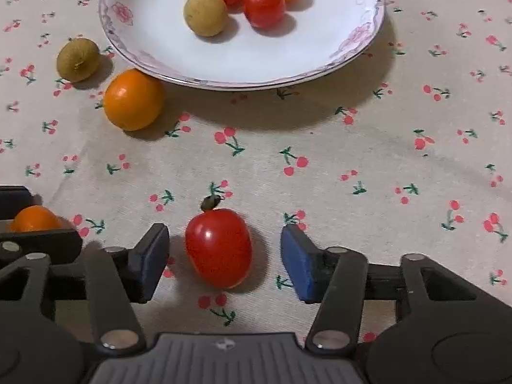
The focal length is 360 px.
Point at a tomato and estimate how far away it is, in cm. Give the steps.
Pixel: (218, 247)
Endpoints: (190, 220), (248, 273)
Apparent span = √((248 − 190)² + (273 − 220)²) = 79 px
Physical span ≈ 3.1 cm
Distance = focal length × physical span ÷ apparent span = 360 × 3.1 ÷ 79 = 14.1 cm
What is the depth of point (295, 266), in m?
0.12
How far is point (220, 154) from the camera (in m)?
0.20
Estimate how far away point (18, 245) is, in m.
0.13
